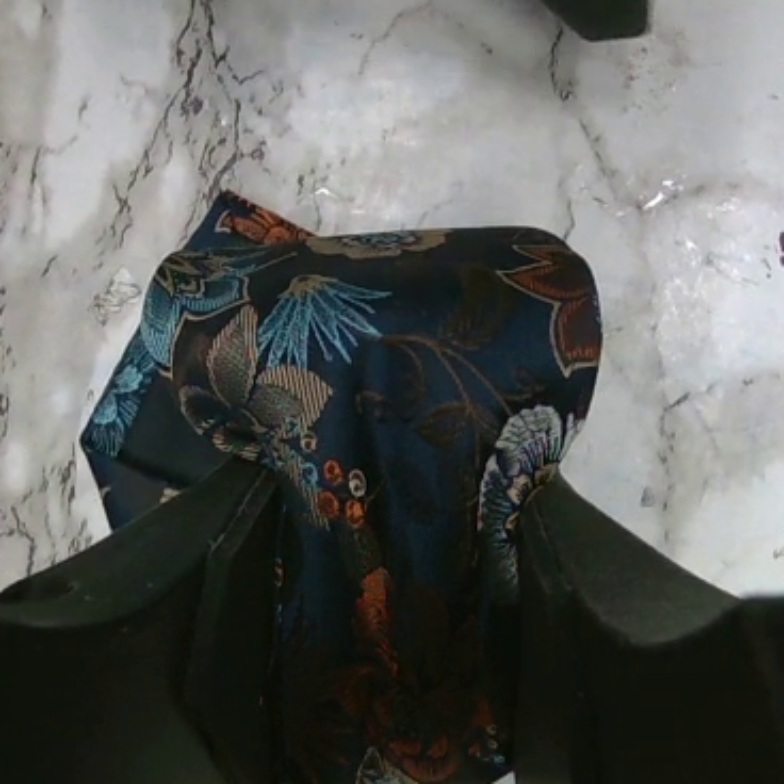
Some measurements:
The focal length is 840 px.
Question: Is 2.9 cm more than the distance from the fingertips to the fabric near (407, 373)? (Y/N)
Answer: N

